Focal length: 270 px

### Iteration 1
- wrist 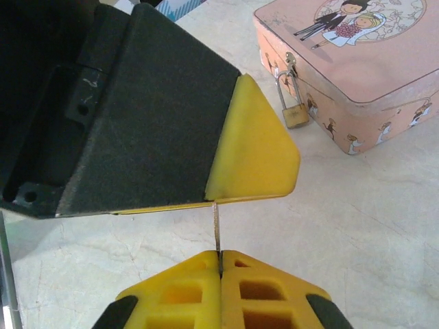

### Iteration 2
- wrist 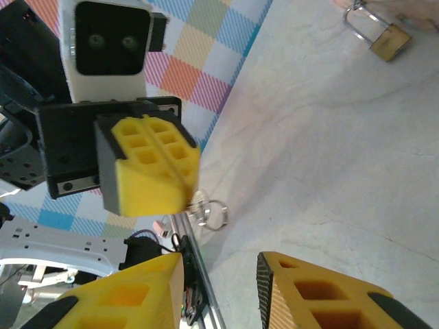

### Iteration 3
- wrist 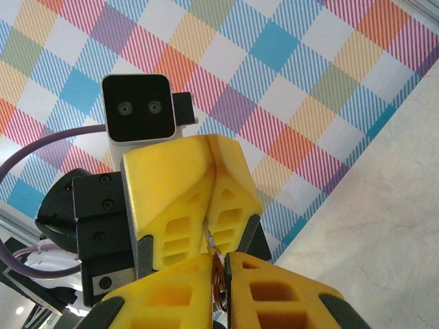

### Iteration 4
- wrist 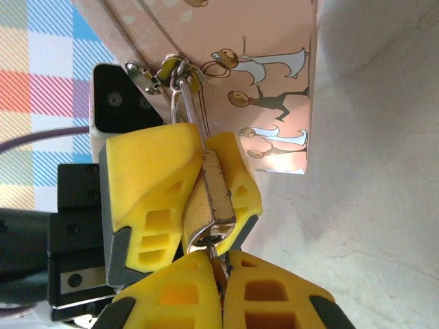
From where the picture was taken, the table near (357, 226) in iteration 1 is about 11 in away.
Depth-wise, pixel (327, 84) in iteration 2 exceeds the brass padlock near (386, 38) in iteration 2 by 4 in.
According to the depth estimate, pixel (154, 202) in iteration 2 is 5 in from the camera.
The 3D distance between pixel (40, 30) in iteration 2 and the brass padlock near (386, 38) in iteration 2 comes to 13 in.
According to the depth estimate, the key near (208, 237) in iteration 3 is 4 in from the camera.
